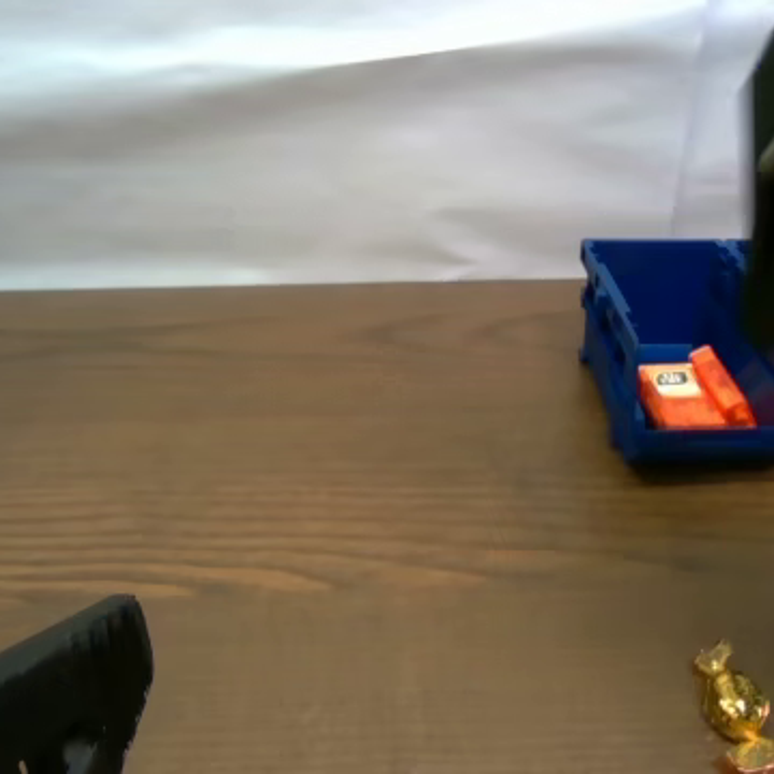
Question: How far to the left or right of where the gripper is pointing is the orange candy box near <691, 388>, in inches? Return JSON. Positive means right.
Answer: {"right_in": 4.3}

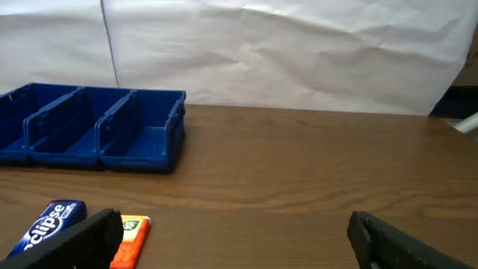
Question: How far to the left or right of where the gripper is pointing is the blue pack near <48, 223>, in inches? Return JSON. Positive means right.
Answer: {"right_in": -8.0}

